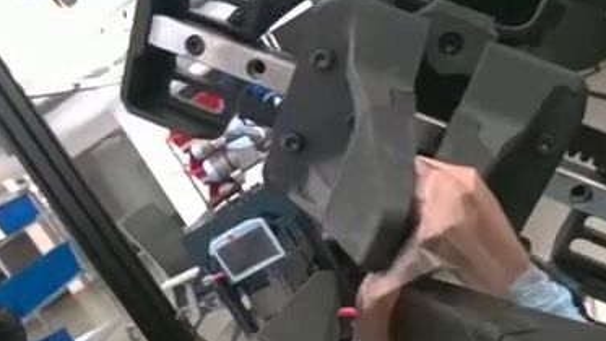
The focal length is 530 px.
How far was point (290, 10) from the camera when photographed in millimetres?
180

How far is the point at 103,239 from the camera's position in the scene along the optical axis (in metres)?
0.57

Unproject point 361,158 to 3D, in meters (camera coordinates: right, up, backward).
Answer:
(0.012, 0.002, -0.108)

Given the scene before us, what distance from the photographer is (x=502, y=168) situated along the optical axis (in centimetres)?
13.2

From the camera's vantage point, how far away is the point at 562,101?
5.06 inches

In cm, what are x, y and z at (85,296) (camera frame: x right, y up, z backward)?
(-198.6, -115.2, -474.0)

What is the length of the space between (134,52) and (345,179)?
0.09 m

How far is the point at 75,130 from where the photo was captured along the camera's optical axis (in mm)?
4829

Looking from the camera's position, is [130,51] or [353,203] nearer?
[353,203]

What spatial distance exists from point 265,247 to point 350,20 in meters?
2.48

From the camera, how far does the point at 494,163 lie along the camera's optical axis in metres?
0.11

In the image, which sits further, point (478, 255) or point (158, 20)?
point (158, 20)

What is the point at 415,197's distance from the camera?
9.1cm

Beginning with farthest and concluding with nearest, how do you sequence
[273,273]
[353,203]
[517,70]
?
[273,273], [517,70], [353,203]

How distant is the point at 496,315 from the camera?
0.06 meters

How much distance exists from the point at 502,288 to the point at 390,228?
2.5cm

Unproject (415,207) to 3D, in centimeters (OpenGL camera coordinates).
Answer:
(1.9, -0.6, -8.9)

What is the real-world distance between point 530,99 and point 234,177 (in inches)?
101.79

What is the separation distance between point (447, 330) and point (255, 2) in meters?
0.12

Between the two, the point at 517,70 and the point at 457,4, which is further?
the point at 457,4

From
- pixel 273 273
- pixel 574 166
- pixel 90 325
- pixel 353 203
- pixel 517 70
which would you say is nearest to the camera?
pixel 353 203

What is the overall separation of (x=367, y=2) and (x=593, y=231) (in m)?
0.10

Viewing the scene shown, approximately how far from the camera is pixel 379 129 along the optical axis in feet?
0.35
